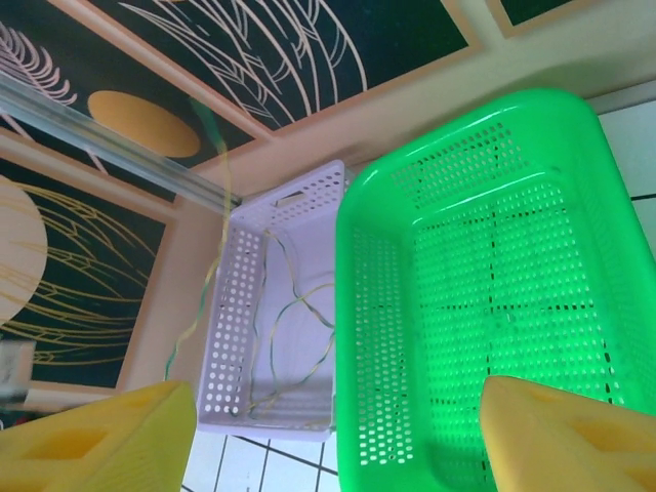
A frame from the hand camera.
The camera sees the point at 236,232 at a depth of 68.3 cm.
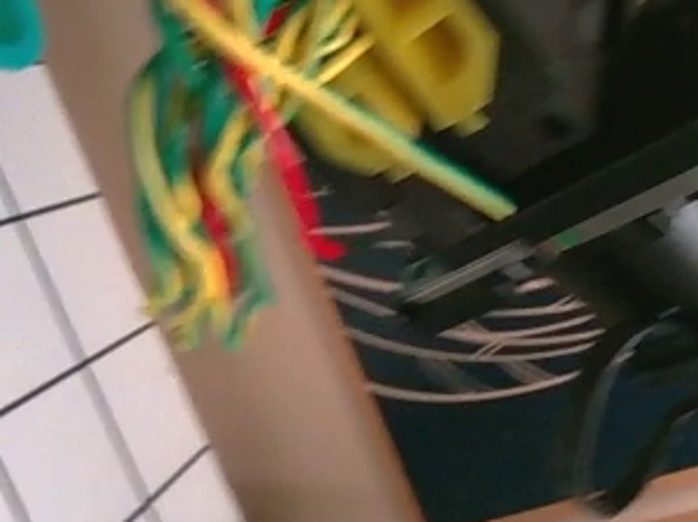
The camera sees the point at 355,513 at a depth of 73.5 cm.
